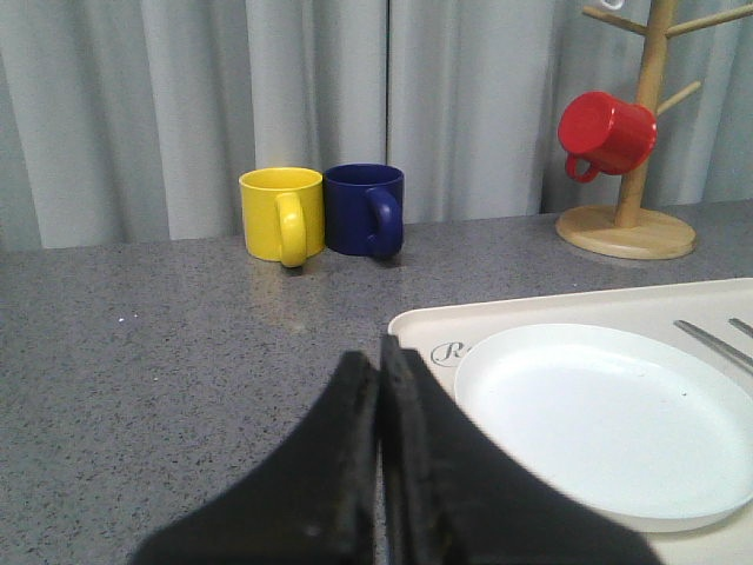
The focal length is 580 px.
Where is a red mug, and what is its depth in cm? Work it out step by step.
Pixel: (605, 133)
Endpoints: (598, 90), (617, 174)
Apparent span = sqrt((617 - 598)^2 + (174 - 90)^2) = 86 px
Real span: about 8.8 cm
Depth = focal length * real span / apparent span = 580 * 8.8 / 86 = 59.3 cm
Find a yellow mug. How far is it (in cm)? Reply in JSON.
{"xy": [281, 213], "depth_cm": 56.6}
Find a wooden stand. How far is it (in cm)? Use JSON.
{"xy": [626, 230], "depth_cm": 66.0}
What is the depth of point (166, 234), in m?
0.69
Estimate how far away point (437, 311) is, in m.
0.49
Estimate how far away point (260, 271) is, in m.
0.59
